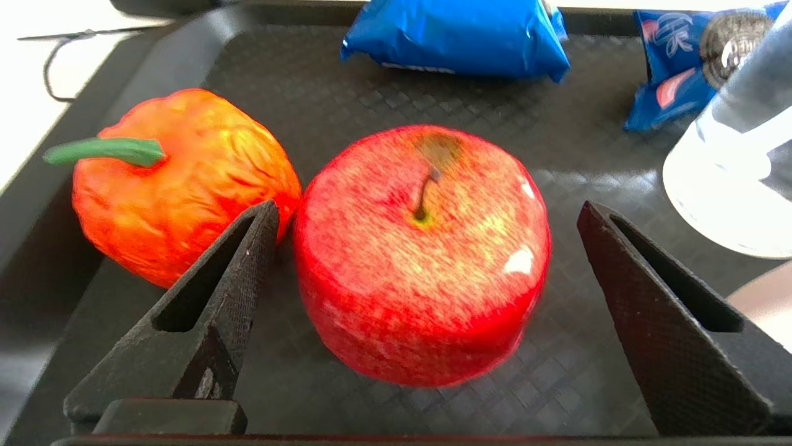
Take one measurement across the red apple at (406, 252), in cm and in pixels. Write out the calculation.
True size: about 7.1 cm
Edge pixels: (294, 231), (546, 280)
Size in the image = sqrt((546 - 294)^2 + (280 - 231)^2) = 257 px
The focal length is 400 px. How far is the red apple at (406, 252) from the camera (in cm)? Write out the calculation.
Depth = focal length * true size / size in the image = 400 * 7.1 / 257 = 11.1 cm
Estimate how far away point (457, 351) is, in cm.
10.1
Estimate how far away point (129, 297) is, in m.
0.186
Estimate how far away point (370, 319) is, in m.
0.099
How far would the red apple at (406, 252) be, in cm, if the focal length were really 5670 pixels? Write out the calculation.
Depth = focal length * true size / size in the image = 5670 * 7.1 / 257 = 156.6 cm
